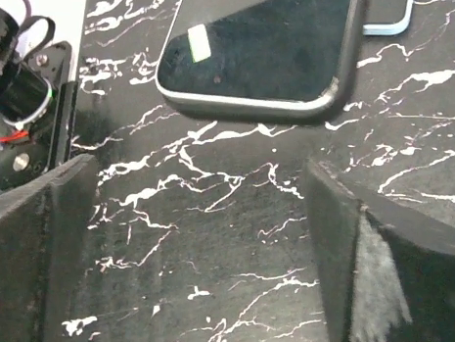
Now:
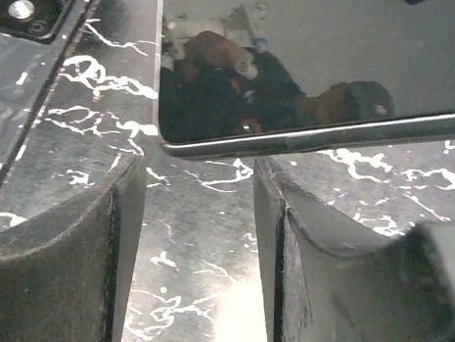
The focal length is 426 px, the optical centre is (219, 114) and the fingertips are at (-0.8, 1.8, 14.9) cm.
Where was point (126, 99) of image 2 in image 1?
[119, 181]
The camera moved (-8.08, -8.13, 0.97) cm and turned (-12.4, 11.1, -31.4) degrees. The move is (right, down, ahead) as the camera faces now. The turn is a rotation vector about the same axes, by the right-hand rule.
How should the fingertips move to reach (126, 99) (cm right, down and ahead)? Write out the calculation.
Same point in image 1: (119, 181)
Lens distortion: small
Without the rotation = (119, 181) rotated by (12.4, -11.1, 31.4) degrees = (33, 4)
Shift in y = 4 - 99 = -95 px
Pixels from centre = 4 - 114 = -110 px
Depth = (focal length * move down - pixels from centre * move ahead) / shift = (426 * (-8.13) - (-110) * 0.97) / (-95) = (-3463.38 - (-106.7)) / (-95) = -3356.68 / (-95) = 35.3 cm
Right of the camera = (x - centre x) * depth / focal length = (126 - 219) * 35.3 / 426 = -7.7 cm
Down from the camera = (y - centre y) * depth / focal length = (99 - 114) * 35.3 / 426 = -1.2 cm
From the fingertips = (right, down, depth) - fingertips = (-7.7, -1.2, 35.3) - (-0.8, 1.8, 14.9) = (-6.9, -3.0, 20.4) cm
Between the fingers? no
